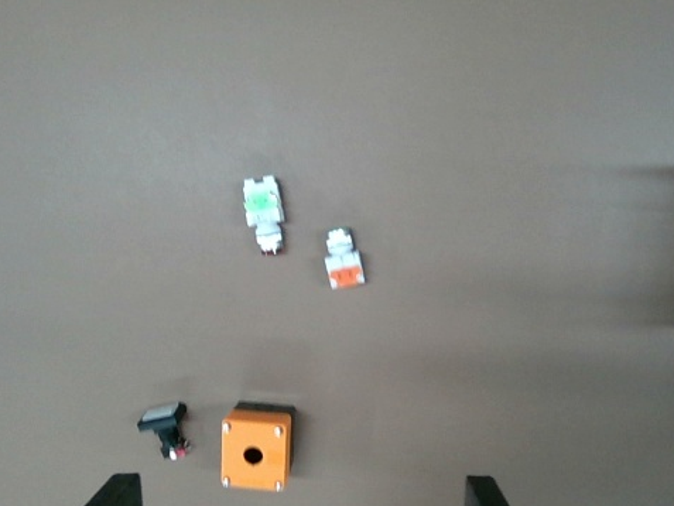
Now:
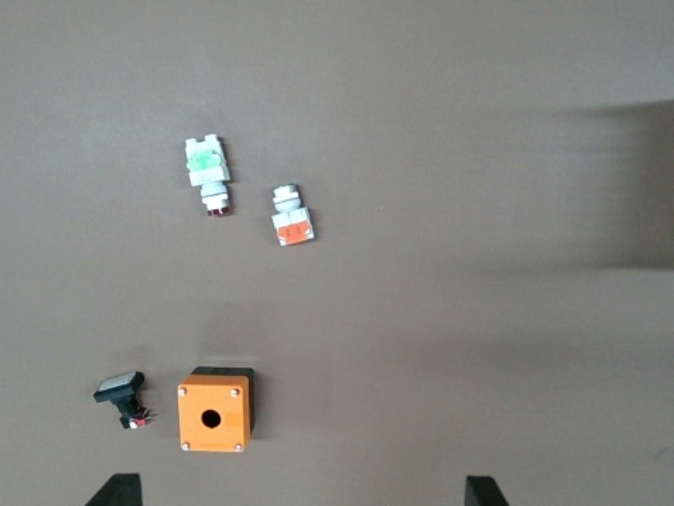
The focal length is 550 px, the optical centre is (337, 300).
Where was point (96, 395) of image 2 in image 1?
[140, 424]
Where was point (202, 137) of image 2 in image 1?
[260, 178]
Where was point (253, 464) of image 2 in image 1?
[291, 502]
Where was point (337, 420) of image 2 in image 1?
[375, 462]
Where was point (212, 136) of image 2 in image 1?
[270, 177]
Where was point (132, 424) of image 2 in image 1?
[172, 454]
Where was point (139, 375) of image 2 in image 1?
[182, 406]
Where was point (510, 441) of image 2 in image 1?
[550, 494]
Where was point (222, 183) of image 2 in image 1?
[277, 223]
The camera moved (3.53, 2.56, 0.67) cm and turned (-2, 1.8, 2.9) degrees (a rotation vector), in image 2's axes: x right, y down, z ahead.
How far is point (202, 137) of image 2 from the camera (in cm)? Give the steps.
Same point in image 1: (260, 178)
Lens distortion: small
With the camera's turn undone = (260, 178) rotated by (2, -1.8, -2.9) degrees = (235, 162)
Disparity in x = 235 - 202 = 33 px
Pixels from centre = 235 - 337 = -102 px
Depth = (focal length * move right - pixels from centre * move ahead) / disparity = (550 * 3.53 - (-102) * 0.67) / 33 = (1941.5 - (-68.34)) / 33 = 2009.84 / 33 = 60.9 cm
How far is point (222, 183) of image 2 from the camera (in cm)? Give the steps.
Same point in image 1: (277, 223)
Lens distortion: small
With the camera's turn undone = (277, 223) rotated by (2, -1.8, -2.9) degrees = (255, 207)
Disparity in x = 255 - 222 = 33 px
Pixels from centre = 255 - 337 = -82 px
Depth = (focal length * move right - pixels from centre * move ahead) / disparity = (550 * 3.53 - (-82) * 0.67) / 33 = (1941.5 - (-54.94)) / 33 = 1996.44 / 33 = 60.5 cm
